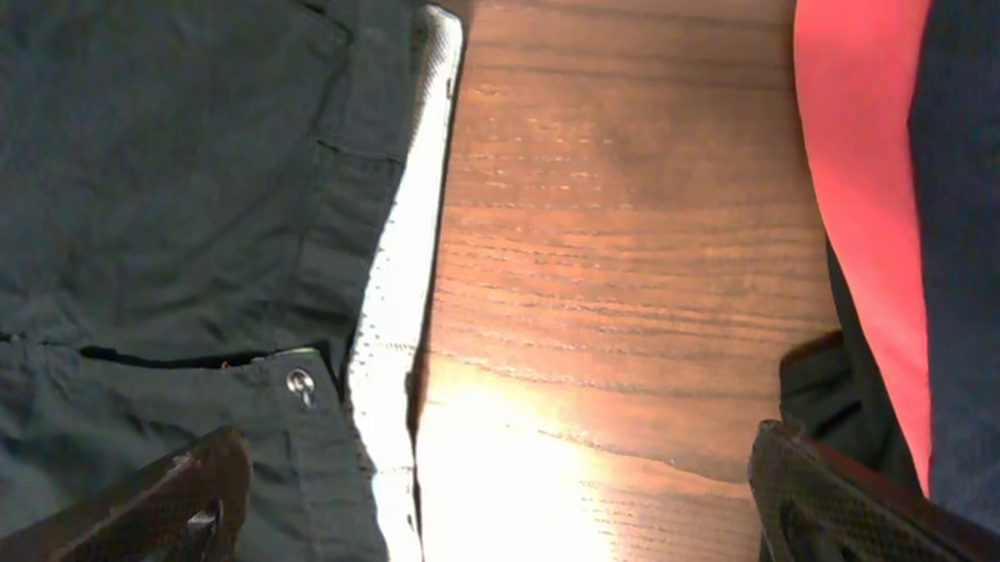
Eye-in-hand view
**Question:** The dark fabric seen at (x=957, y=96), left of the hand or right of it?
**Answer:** right

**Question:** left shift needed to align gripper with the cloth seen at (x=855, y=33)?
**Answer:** no

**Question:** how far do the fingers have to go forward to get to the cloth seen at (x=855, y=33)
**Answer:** approx. 15.3 centimeters

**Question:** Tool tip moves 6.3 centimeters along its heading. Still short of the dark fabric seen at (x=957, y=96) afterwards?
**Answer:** yes

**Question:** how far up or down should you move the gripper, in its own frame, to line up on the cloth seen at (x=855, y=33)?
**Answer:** up by 7.7 centimeters

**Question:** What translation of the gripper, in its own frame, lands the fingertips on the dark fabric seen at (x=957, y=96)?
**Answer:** right by 17.2 centimeters; up by 5.5 centimeters; forward by 12.9 centimeters

